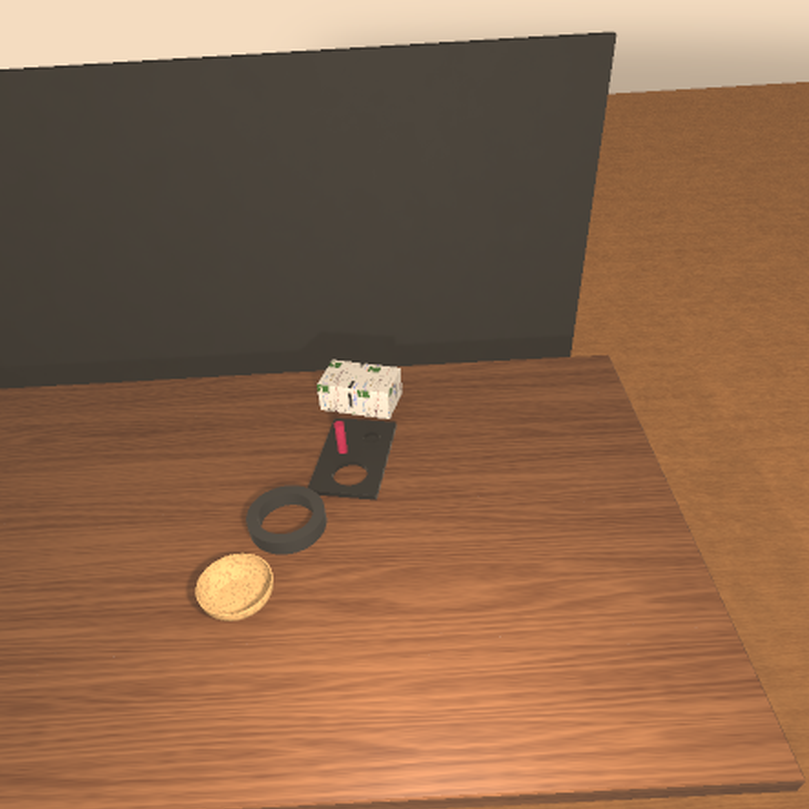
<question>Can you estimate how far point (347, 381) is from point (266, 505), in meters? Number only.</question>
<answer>0.263</answer>
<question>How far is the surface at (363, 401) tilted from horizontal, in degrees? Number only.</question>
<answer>90</answer>
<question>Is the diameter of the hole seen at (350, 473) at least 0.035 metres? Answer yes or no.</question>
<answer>Yes.</answer>
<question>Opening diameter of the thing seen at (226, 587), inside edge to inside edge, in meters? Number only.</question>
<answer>0.091</answer>
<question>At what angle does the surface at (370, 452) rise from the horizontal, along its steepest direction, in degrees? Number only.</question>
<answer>2</answer>
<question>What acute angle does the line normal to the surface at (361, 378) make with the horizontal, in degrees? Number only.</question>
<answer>90</answer>
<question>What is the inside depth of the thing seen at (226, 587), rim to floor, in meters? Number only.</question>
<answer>0.028</answer>
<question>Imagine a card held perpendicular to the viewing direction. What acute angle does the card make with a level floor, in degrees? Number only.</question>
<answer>52</answer>
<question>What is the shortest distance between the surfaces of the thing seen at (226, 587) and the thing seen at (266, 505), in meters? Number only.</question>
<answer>0.029</answer>
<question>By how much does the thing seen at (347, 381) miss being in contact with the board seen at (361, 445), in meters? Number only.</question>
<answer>0.015</answer>
